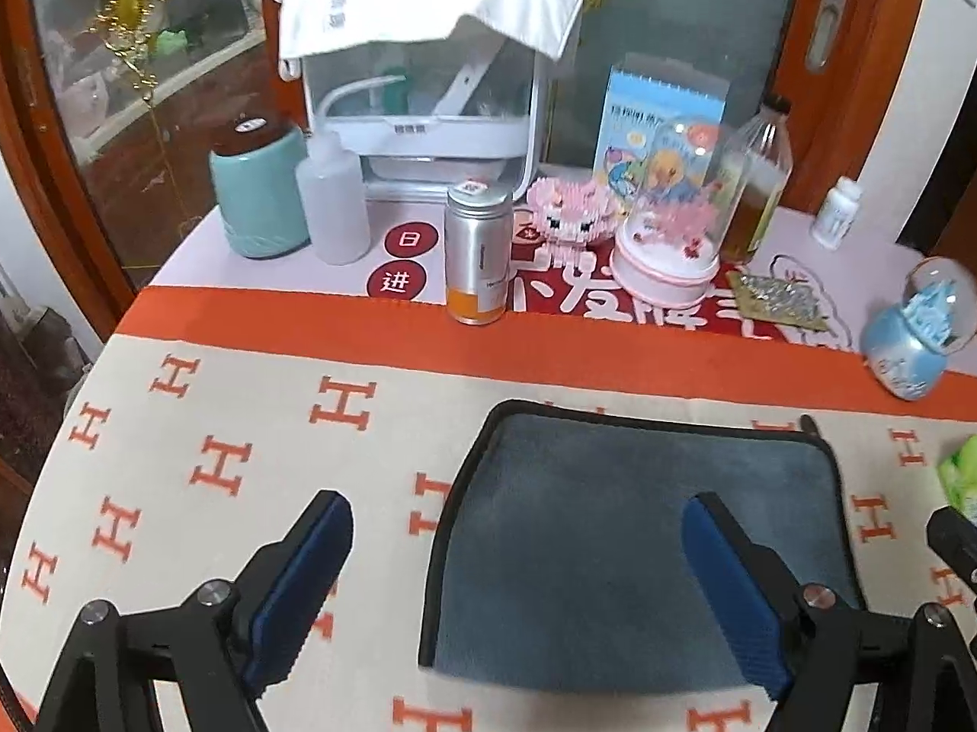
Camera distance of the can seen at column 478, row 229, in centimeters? approximately 32.8 cm
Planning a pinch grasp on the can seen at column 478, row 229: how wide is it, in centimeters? approximately 5.0 cm
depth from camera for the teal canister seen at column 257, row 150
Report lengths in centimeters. approximately 35.4 cm
